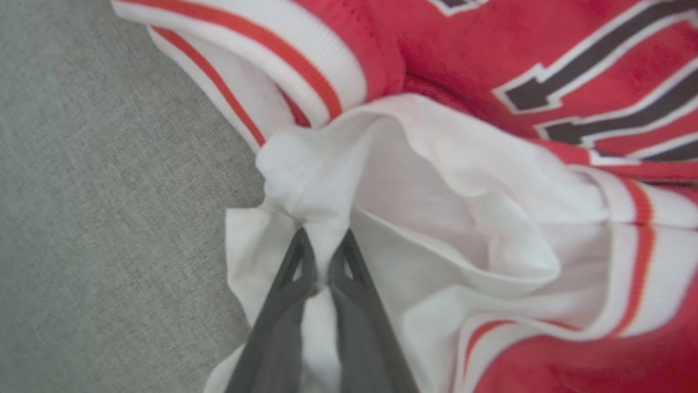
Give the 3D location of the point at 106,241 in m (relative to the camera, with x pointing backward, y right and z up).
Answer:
(-0.110, -0.086, -0.016)

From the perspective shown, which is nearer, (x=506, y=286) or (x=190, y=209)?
(x=506, y=286)

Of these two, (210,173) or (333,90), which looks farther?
(210,173)

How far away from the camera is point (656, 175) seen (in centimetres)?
9.5

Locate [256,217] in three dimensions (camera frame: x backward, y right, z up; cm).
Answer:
(-10.1, -2.9, -0.6)

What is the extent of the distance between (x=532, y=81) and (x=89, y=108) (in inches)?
5.37

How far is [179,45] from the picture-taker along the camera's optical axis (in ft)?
0.30

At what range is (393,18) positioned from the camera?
0.285 ft

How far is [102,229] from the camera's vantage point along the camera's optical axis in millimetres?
109

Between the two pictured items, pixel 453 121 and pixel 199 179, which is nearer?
pixel 453 121

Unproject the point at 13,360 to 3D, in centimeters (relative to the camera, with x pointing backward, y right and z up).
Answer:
(-11.9, -13.7, -6.7)

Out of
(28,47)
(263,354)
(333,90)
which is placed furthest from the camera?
(28,47)

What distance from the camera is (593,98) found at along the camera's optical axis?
0.288 ft

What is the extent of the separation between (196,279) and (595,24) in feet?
0.44

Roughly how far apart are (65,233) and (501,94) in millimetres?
148

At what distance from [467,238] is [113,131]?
0.391 feet

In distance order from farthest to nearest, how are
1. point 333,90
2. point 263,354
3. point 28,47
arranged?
point 28,47 > point 333,90 > point 263,354

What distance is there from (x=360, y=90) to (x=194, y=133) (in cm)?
5.9

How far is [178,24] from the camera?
0.07m

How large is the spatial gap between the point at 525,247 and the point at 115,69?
0.449 feet

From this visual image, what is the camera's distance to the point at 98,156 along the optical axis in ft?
0.35

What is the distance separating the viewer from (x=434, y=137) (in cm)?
8.6

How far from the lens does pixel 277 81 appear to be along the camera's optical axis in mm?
81
